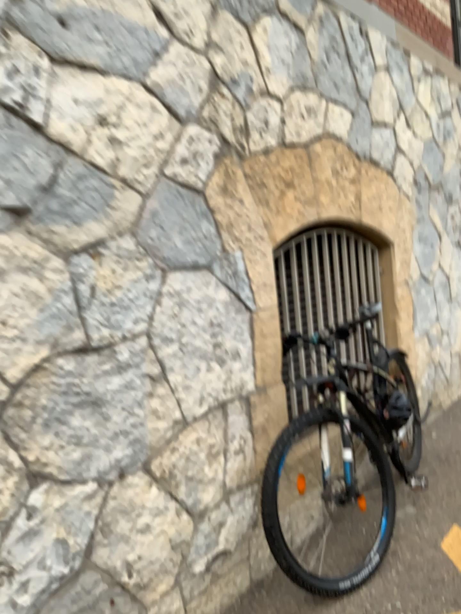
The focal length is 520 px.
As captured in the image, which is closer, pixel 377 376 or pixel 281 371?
pixel 281 371

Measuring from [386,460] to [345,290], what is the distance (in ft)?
3.44

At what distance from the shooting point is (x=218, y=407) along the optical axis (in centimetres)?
204

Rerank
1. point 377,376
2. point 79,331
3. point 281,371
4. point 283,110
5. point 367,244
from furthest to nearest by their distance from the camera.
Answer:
1. point 367,244
2. point 377,376
3. point 283,110
4. point 281,371
5. point 79,331

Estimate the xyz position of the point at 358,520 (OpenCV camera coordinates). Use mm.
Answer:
(626, 1075, 2514)

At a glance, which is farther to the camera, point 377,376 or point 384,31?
point 384,31

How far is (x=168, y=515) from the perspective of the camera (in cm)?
181

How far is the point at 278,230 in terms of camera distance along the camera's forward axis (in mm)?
2381

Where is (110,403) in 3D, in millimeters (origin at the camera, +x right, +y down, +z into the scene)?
(-380, 329, 1648)

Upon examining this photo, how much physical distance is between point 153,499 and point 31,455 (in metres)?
0.50

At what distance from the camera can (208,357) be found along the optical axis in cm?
201

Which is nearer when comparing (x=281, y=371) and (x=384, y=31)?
(x=281, y=371)

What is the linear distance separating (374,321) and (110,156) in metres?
2.01

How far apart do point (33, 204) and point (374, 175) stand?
7.61 feet

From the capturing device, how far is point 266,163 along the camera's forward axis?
7.61 ft

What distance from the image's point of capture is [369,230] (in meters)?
3.17

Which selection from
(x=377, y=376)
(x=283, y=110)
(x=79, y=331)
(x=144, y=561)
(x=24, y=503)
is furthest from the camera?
(x=377, y=376)

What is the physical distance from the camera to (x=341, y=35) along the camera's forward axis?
9.56ft

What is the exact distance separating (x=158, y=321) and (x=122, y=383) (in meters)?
0.26

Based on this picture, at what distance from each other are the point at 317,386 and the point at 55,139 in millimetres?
1601

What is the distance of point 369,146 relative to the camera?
10.3 ft

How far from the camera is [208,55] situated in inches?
80.4

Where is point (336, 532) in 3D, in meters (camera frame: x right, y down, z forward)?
(0.50, 1.10, 2.44)
